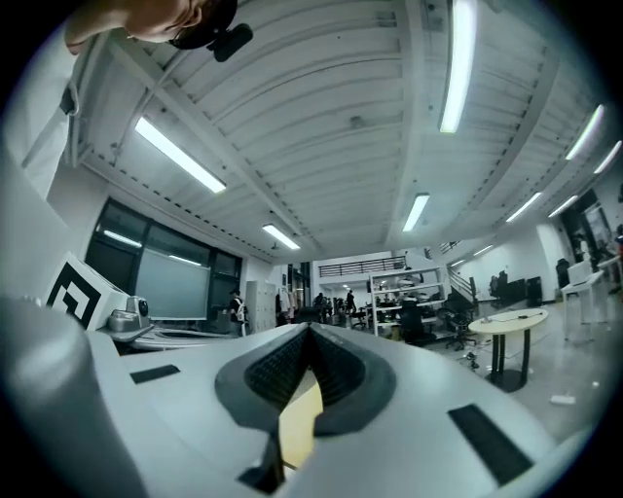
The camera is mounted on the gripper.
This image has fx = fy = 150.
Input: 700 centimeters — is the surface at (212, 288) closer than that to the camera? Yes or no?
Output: yes
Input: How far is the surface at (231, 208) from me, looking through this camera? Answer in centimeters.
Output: approx. 245.3 centimeters
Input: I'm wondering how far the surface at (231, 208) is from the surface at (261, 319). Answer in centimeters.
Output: approx. 280.7 centimeters
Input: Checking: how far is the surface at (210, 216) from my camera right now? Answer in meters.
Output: approx. 2.616 meters
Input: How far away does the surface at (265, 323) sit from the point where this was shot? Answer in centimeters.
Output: approx. 367.3 centimeters
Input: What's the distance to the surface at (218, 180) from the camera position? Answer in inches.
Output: approx. 55.3 inches
